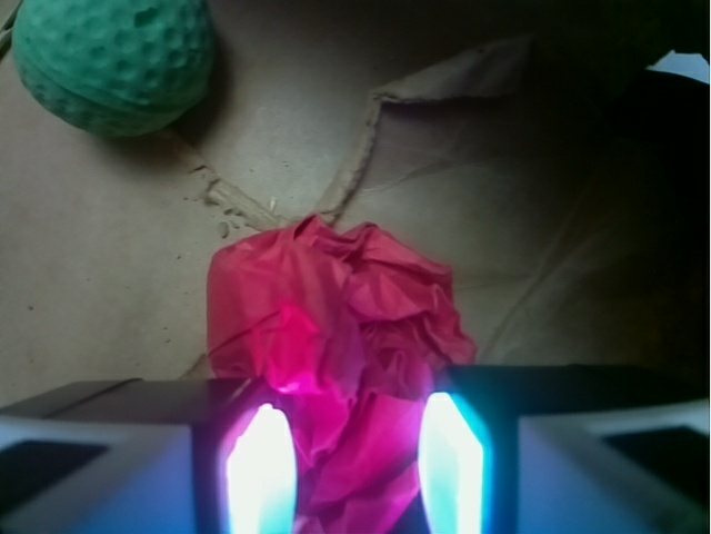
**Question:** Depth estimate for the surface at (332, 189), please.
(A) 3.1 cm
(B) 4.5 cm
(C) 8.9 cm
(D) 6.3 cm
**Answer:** (C) 8.9 cm

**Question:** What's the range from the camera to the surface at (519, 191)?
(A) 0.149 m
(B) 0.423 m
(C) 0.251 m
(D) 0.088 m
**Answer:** (D) 0.088 m

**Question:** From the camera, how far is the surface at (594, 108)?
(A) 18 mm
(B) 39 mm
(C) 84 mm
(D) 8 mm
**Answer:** (C) 84 mm

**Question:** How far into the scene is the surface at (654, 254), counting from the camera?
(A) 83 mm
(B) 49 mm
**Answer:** (A) 83 mm

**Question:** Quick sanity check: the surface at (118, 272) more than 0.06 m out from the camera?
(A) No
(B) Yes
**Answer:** (B) Yes

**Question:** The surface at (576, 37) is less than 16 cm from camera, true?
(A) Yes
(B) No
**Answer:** (A) Yes

